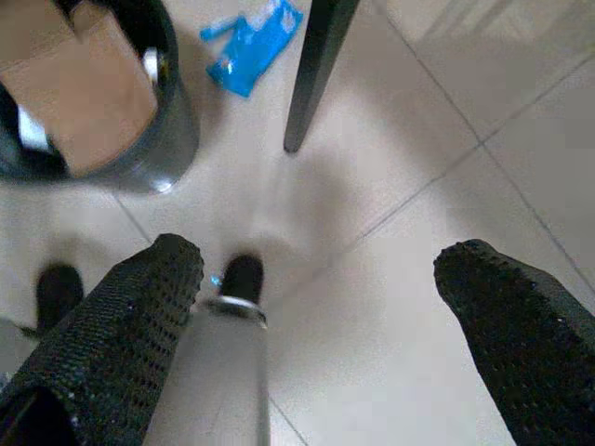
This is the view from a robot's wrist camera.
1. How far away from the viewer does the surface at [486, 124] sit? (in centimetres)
64.0cm
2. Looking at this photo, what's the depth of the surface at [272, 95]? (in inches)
23.8in
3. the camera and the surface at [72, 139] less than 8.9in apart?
no
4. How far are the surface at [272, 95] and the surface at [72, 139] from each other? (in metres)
0.295m
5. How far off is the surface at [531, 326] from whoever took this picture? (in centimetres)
6.8cm
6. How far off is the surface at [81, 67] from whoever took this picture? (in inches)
17.4in
